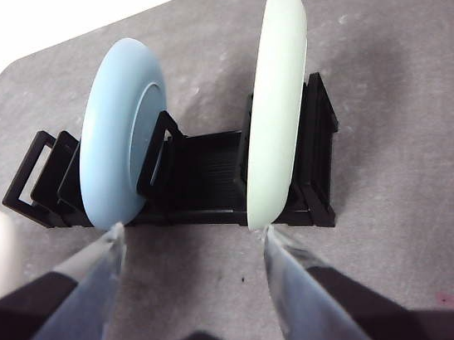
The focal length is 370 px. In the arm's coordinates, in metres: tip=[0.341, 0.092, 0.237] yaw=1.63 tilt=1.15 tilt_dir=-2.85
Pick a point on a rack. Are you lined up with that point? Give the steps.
Rack: at (196, 167)
Going straight down, the gripper lands: below the image
Gap right in the image ≈ -0.101 m
Gap up in the image ≈ 0.231 m
Image right, in the arm's axes = (cos(yaw), sin(yaw)) = (cos(1.63), sin(1.63)) = (-0.059, 0.998)
Image up, in the arm's axes = (-sin(yaw), cos(yaw)) = (-0.998, -0.059)
Move = gap right × image right + gap up × image up = -0.101 × (-0.059, 0.998) + 0.231 × (-0.998, -0.059) = (-0.225, -0.114) m
Target = tip + move = (0.341, 0.092) + (-0.225, -0.114) = (0.116, -0.022) m
Distance to move = √((-0.225)² + (-0.114)²) = 0.252 m
Lined up (within 0.02 m)? 0.252 ≥ 0.02, so no
